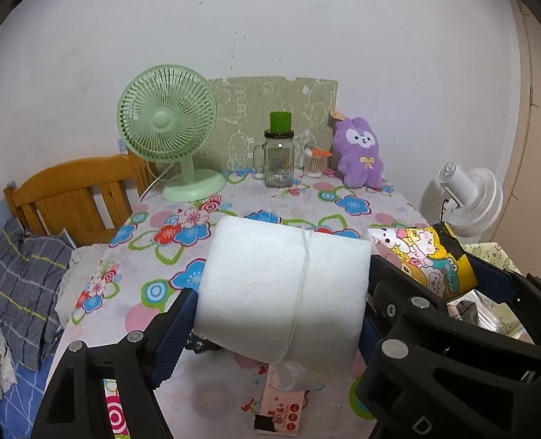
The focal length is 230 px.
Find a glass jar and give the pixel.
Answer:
(276,161)

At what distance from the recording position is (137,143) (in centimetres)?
40.1

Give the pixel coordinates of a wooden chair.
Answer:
(72, 198)

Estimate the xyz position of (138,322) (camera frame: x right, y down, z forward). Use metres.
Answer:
(-0.182, 0.138, 0.250)

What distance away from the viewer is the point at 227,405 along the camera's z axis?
17.2 centimetres

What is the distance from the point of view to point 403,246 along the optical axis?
0.360ft

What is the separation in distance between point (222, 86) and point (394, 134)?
1.857 ft

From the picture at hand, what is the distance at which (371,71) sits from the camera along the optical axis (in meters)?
0.535

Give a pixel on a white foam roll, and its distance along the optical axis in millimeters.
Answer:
[282,290], 98 millimeters

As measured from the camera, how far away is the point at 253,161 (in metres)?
0.680

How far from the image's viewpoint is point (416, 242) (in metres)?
0.111

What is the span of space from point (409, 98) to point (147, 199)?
0.868 meters

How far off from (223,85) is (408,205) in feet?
1.950

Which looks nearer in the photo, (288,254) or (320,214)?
(288,254)

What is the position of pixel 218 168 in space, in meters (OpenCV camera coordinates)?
(-0.162, -0.160, 0.682)

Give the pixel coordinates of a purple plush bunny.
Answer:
(360, 154)

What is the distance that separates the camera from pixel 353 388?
18.2 cm

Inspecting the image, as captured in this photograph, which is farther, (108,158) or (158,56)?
(108,158)

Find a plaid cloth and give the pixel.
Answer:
(24, 287)

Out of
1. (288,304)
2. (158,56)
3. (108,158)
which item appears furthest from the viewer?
(108,158)

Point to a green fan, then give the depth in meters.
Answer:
(168, 135), 0.397 meters

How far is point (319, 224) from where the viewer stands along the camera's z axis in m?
0.439

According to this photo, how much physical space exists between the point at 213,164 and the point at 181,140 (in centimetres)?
26.1
